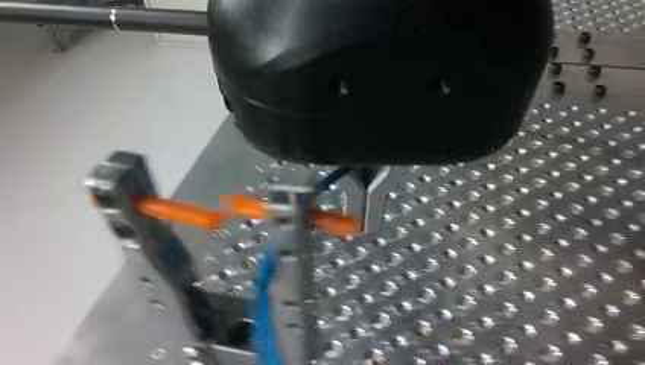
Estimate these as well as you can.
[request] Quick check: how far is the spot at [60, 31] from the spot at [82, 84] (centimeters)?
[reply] 37.7 centimeters
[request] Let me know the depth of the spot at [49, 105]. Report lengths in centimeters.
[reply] 167.8 centimeters
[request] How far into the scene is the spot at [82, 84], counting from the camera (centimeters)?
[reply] 177.9 centimeters
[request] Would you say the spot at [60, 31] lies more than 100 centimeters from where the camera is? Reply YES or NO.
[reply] YES
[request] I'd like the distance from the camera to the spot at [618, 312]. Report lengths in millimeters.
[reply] 232 millimeters
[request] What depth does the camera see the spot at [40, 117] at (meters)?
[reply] 1.627 meters
